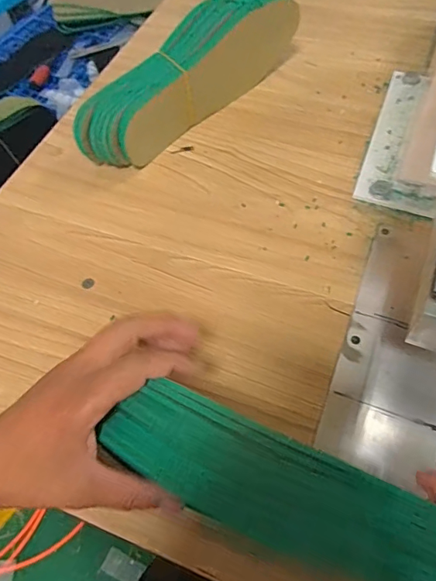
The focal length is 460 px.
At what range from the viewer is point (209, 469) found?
0.279 metres

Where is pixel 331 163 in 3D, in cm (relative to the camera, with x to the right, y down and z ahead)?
(11.8, -13.1, 46.1)

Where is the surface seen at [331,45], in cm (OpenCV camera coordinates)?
(14.5, -31.4, 56.5)

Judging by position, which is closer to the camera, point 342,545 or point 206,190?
point 342,545

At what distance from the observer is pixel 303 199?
43.8 centimetres

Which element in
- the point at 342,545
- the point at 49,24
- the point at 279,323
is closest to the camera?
the point at 342,545

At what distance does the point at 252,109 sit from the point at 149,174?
14.6cm

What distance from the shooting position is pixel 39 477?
0.258 metres

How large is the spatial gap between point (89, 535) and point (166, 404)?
929 mm

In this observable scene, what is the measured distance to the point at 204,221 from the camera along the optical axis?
43.2cm

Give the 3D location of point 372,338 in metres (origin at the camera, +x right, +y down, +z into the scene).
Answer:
(0.123, 0.038, 0.358)

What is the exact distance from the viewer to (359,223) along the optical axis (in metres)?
0.419

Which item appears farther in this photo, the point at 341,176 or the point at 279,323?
the point at 341,176

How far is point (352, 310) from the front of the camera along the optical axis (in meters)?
0.372

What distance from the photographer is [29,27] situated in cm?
103.3

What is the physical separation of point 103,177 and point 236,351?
0.794 feet

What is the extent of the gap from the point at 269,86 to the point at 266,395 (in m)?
0.372

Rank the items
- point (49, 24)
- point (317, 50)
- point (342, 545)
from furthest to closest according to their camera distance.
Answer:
point (49, 24) → point (317, 50) → point (342, 545)

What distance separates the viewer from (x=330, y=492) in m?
0.266

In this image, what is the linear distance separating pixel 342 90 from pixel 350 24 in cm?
14.1

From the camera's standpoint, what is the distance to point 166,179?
467 millimetres

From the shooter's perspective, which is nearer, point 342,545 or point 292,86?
point 342,545
